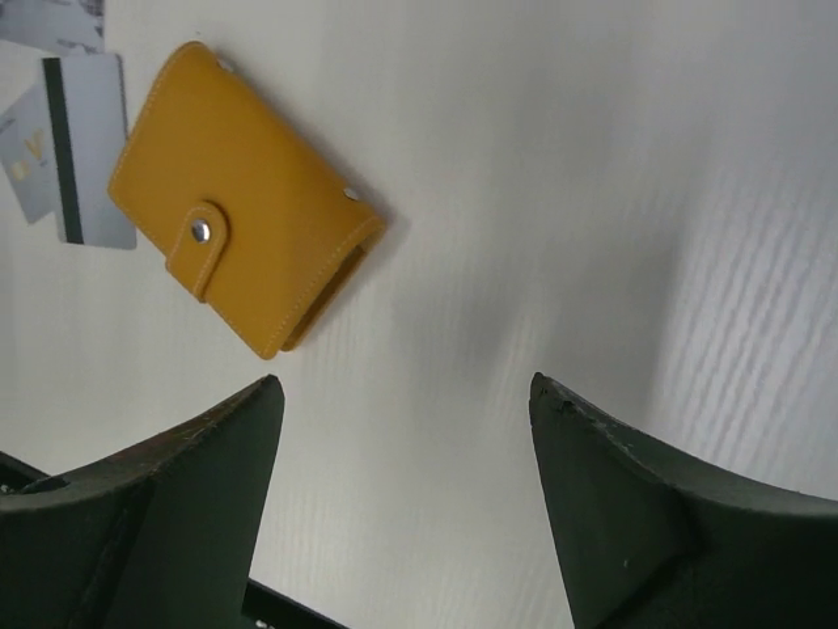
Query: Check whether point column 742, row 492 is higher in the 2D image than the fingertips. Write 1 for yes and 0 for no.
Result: 0
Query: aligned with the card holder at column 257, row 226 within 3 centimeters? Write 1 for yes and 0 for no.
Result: 0
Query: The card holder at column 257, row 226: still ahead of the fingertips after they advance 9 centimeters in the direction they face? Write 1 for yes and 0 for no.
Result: 0
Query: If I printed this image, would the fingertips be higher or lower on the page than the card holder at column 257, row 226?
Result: lower
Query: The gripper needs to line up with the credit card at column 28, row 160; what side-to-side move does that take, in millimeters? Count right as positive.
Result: -192
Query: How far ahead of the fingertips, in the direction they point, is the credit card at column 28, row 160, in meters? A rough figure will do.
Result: 0.15
